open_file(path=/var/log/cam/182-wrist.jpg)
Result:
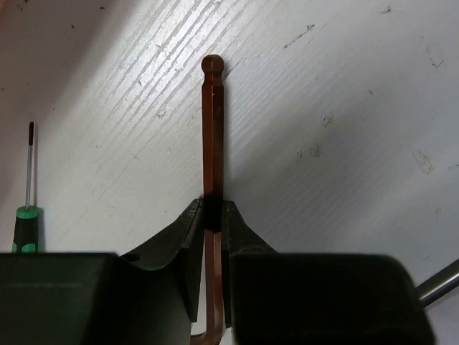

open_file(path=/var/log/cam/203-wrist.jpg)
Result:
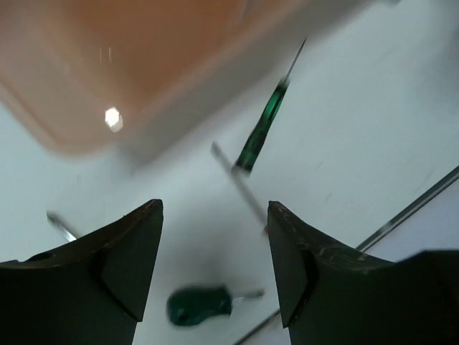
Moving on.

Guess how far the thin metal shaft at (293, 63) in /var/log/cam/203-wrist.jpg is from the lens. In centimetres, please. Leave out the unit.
28.0
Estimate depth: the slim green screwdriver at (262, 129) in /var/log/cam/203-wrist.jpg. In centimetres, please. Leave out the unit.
27.1
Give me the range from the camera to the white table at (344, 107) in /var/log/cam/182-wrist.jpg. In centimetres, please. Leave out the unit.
13.1
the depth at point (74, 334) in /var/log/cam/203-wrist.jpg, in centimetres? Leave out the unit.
6.9
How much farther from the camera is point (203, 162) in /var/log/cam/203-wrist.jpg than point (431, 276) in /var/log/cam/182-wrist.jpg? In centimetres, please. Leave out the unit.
11.5
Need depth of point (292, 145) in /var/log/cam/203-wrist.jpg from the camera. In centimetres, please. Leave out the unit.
28.6
